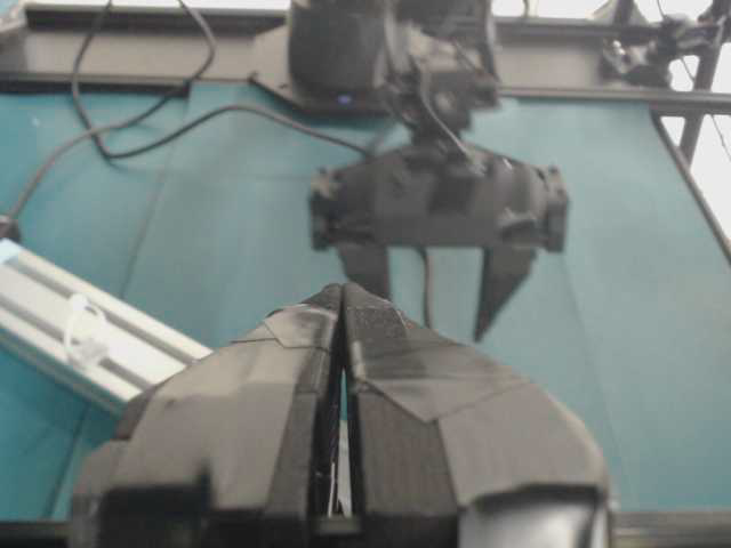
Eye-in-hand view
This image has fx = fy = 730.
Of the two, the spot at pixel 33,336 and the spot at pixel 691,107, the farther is the spot at pixel 691,107.
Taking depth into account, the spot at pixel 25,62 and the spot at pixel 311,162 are 0.364 m apart.
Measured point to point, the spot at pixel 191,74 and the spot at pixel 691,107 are 0.523 m apart.
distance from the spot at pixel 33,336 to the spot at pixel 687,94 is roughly 0.673 m
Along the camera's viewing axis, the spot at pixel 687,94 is 0.766 m out.
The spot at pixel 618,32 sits 0.864 m from the camera.
